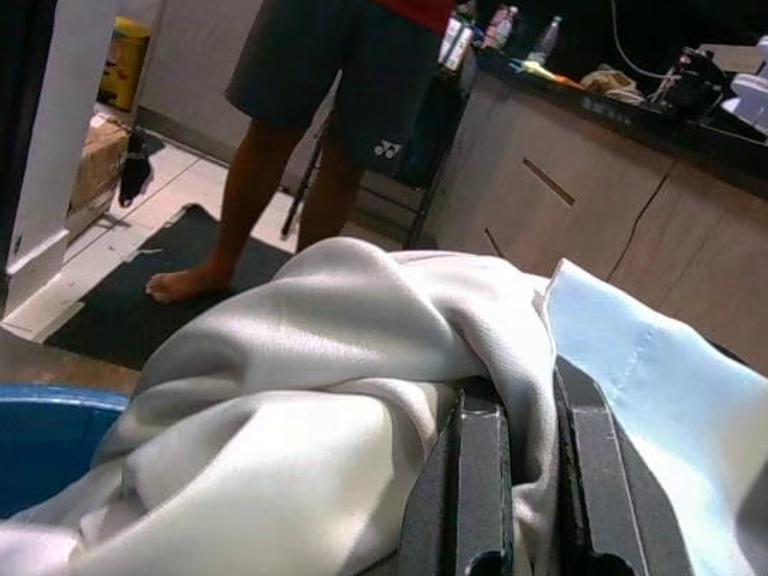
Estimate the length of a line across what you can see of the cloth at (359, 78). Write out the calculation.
True size ≈ 35.0 cm
Endpoints: (250, 30), (420, 105)
Size in pixels = √((420 − 250)² + (105 − 30)²) = 186 px
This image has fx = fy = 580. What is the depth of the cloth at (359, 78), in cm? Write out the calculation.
Depth = focal length × true size ÷ size in pixels = 580 × 35.0 ÷ 186 = 109.1 cm
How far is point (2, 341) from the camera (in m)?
0.915
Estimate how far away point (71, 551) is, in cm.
8.4
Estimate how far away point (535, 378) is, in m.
0.090
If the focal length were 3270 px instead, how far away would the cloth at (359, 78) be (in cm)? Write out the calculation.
Depth = focal length × true size ÷ size in pixels = 3270 × 35.0 ÷ 186 = 615.3 cm
